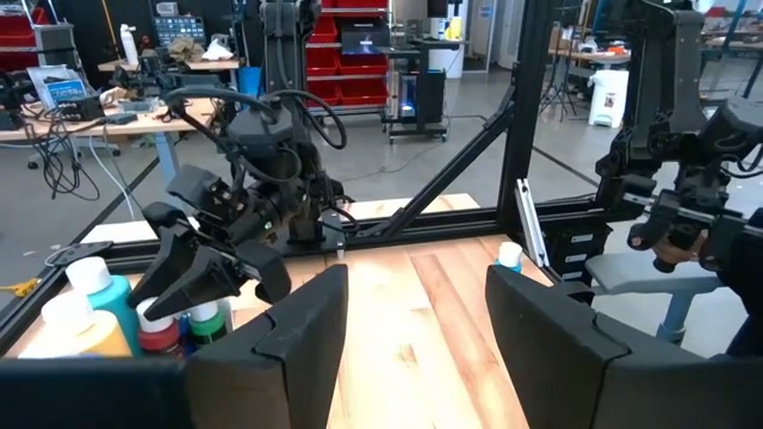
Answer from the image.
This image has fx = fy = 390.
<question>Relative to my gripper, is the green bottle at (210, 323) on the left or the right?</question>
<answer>left</answer>
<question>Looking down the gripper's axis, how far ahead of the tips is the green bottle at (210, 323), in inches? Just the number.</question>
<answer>9.2</answer>
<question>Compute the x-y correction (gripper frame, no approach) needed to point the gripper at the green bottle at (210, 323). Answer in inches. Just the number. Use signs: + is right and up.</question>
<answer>-7.4, -7.1</answer>
